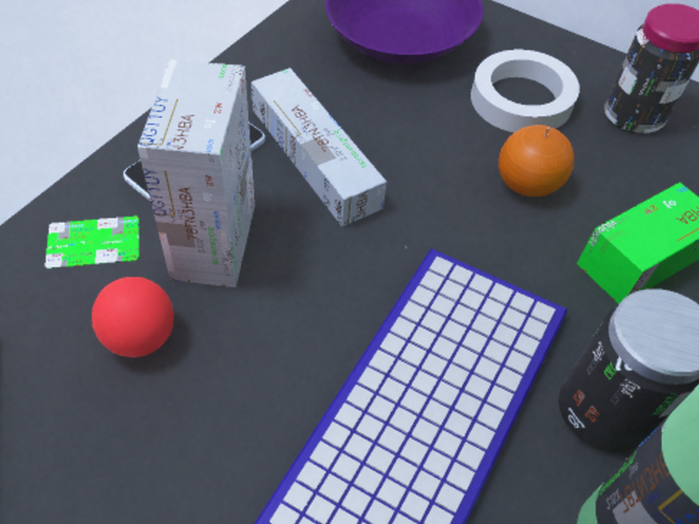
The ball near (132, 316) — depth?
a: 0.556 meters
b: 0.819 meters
a
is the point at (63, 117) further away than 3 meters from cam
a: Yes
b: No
b
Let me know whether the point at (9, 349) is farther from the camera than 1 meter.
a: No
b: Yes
a
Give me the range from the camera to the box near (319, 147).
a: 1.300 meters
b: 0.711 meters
b
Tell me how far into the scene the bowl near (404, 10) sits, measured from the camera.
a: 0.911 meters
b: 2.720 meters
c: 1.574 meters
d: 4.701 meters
a
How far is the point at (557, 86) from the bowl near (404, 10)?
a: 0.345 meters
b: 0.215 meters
b
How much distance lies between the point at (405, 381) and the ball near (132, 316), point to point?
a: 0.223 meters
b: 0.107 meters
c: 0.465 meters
a
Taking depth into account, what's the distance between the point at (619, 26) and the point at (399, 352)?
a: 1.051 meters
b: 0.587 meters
b
